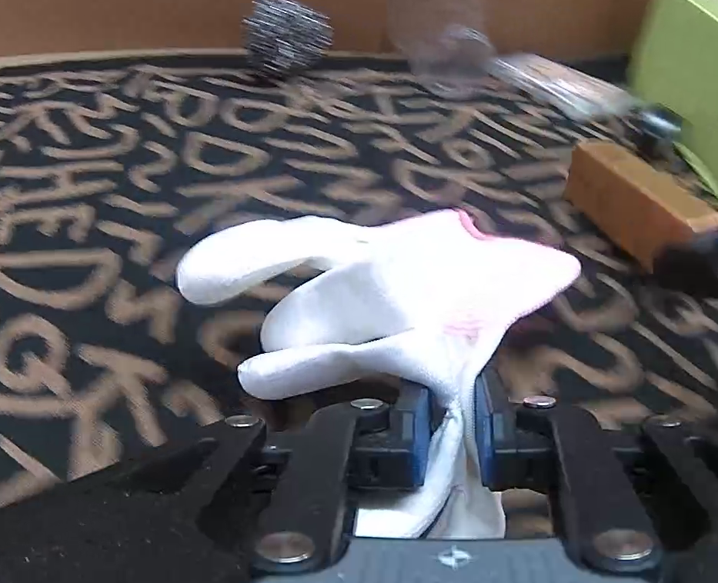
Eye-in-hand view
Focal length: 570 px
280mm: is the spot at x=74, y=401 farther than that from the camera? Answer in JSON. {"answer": false}
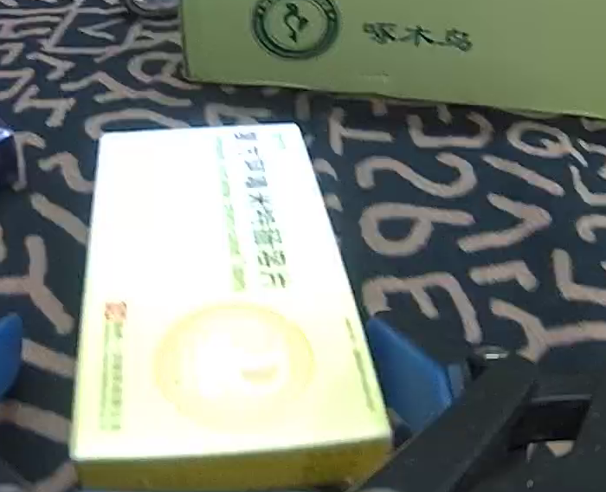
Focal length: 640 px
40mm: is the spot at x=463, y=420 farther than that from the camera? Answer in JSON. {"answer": true}
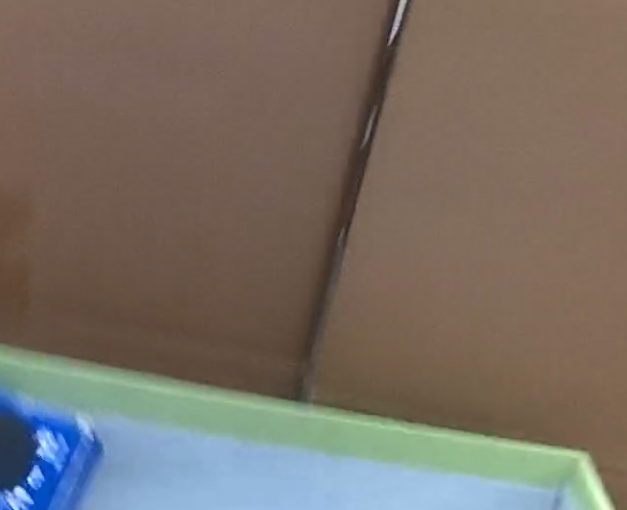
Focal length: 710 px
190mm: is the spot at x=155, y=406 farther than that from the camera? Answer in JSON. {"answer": true}
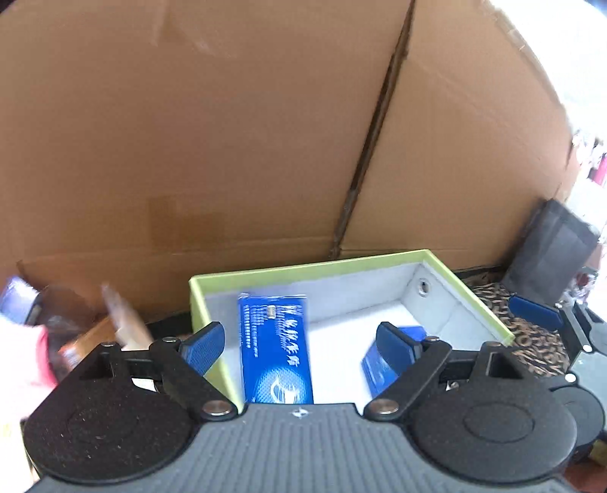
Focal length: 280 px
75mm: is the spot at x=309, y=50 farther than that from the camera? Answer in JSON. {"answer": true}
